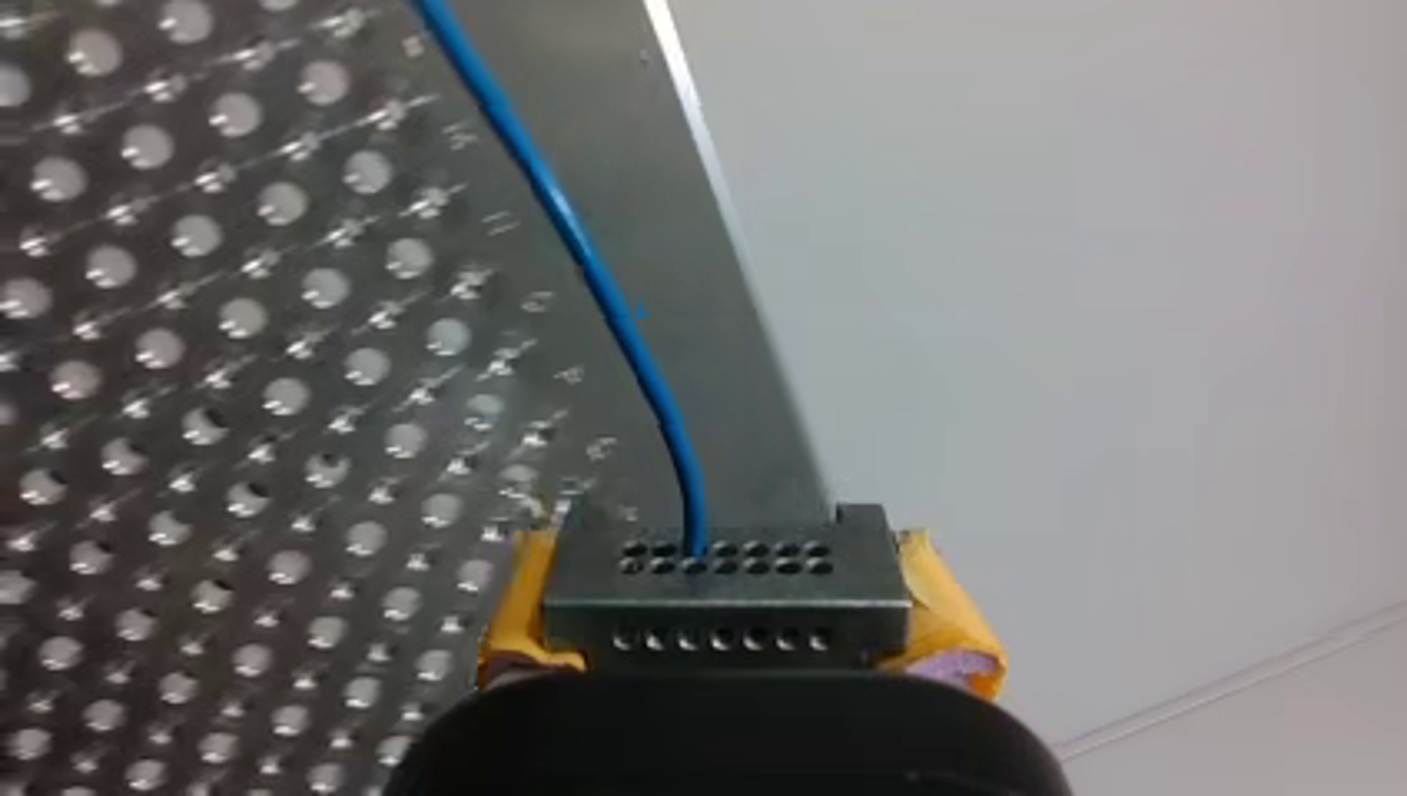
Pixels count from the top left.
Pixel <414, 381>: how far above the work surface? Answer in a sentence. Its height is 0.0 cm.
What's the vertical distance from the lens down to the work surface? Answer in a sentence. The camera is at 23.7 cm.
